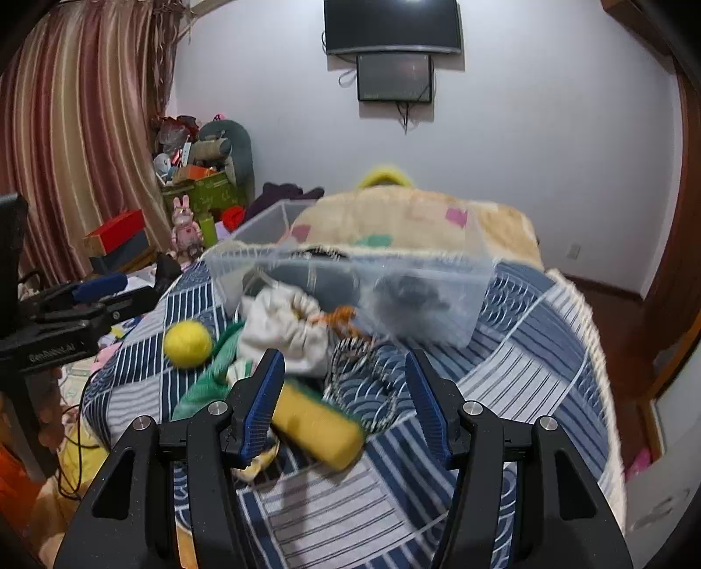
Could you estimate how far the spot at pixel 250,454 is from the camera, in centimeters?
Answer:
6.5 cm
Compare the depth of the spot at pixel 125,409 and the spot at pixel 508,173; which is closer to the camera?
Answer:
the spot at pixel 125,409
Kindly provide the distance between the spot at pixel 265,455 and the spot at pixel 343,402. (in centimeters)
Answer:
7.0 cm
